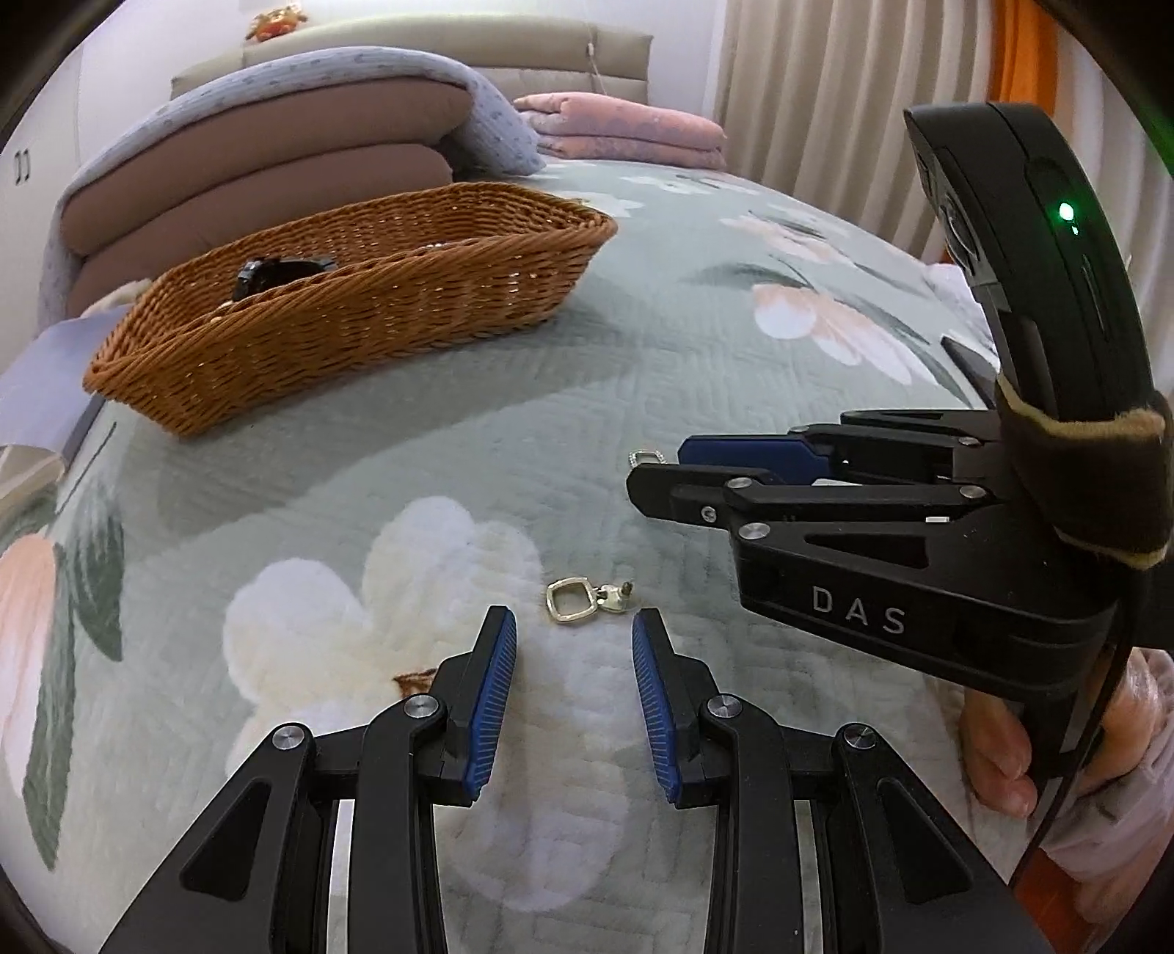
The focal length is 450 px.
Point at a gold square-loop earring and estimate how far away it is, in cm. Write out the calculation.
Position in the image: (574, 602)
Edges: (546, 605), (632, 588)
Span in the image = sqrt((632 - 546)**2 + (605 - 588)**2) = 88 px
True span ~ 2.6 cm
Depth = focal length * true span / span in the image = 450 * 2.6 / 88 = 13.3 cm
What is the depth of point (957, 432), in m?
0.106
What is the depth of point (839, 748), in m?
0.063
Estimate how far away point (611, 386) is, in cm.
20.7
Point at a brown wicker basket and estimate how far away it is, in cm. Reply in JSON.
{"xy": [412, 294], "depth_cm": 17.5}
